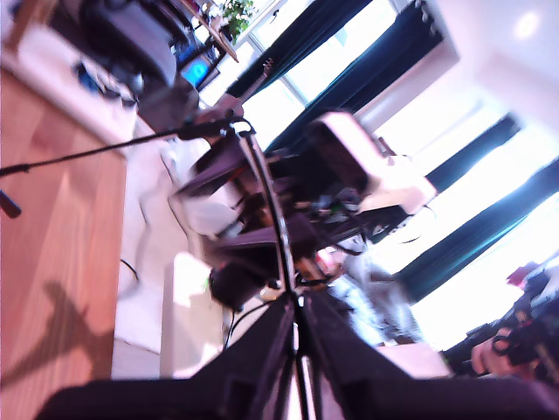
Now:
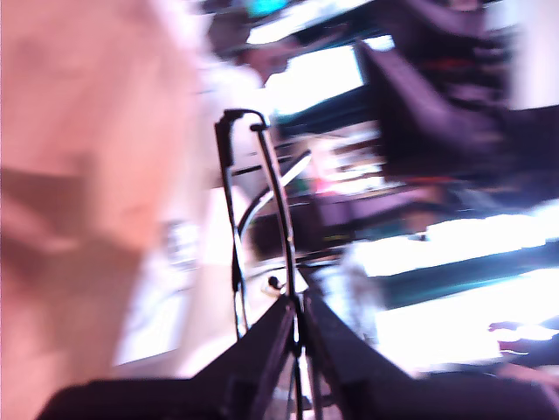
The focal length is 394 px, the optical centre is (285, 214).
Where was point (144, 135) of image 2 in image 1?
[74, 246]
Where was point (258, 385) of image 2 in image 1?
on the gripper
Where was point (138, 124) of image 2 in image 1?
[64, 240]
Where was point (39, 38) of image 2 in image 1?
out of view
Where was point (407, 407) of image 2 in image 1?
on the gripper
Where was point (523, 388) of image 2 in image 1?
on the gripper
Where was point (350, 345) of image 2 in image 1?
on the gripper
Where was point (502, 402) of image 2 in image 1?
on the gripper
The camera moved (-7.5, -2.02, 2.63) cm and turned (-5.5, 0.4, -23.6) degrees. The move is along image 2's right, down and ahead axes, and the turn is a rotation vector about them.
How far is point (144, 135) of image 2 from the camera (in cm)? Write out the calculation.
Same point in image 1: (74, 246)
Lens distortion: small
Without the rotation = (74, 246) rotated by (5.5, -0.4, 23.6) degrees = (82, 121)
Shift in x = 82 - 144 = -62 px
Pixels from centre = 82 - 285 = -203 px
Depth = (focal length * move right - pixels from centre * move ahead) / shift = (394 * (-7.5) - (-203) * 2.63) / (-62) = (-2955 - (-533.89)) / (-62) = -2421.11 / (-62) = 39.1 cm
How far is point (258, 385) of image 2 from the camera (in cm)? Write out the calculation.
Same point in image 1: it moves with the camera, so can't triangulate
Depth: about 7.4 cm
